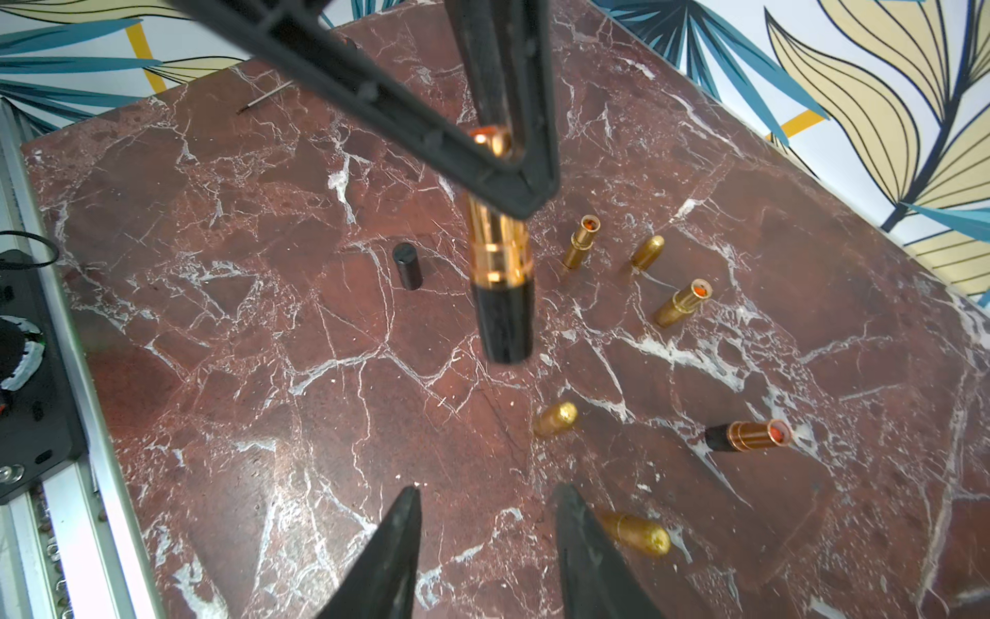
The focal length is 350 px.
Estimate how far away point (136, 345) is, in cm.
29.3
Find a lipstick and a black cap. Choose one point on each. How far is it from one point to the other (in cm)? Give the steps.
Lipstick: pixel (501, 251), depth ~ 9.7 cm
Black cap: pixel (408, 266), depth ~ 29.3 cm
Gap across the image ~ 7.2 cm
Depth gap = 29.3 - 9.7 = 19.6 cm
Distance = sqrt(gap across the image**2 + depth gap**2) = sqrt(7.2**2 + 19.6**2) = 20.9 cm
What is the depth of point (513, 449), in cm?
27.9
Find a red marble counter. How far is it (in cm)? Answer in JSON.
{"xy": [268, 402], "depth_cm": 28.2}
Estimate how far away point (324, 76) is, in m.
0.056
